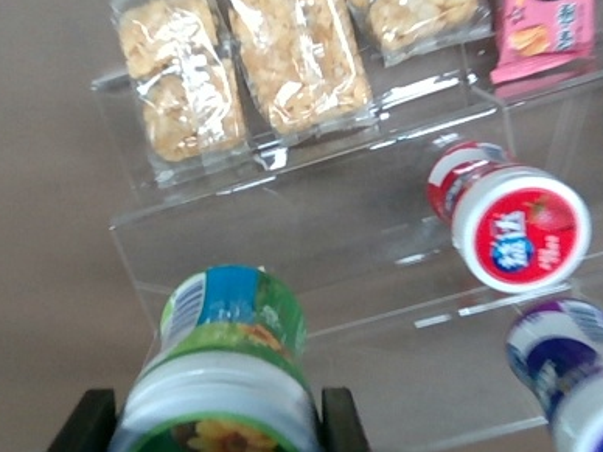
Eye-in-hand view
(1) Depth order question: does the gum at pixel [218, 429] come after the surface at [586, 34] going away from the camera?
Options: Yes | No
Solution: No
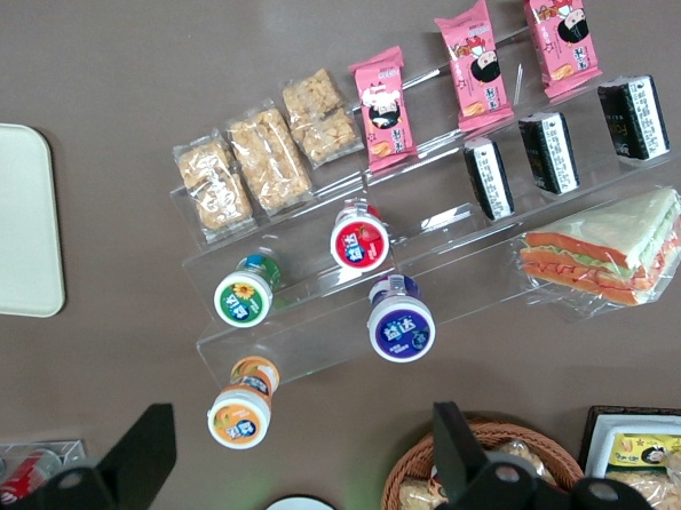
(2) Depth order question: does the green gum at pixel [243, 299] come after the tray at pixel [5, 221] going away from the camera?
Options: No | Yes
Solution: No
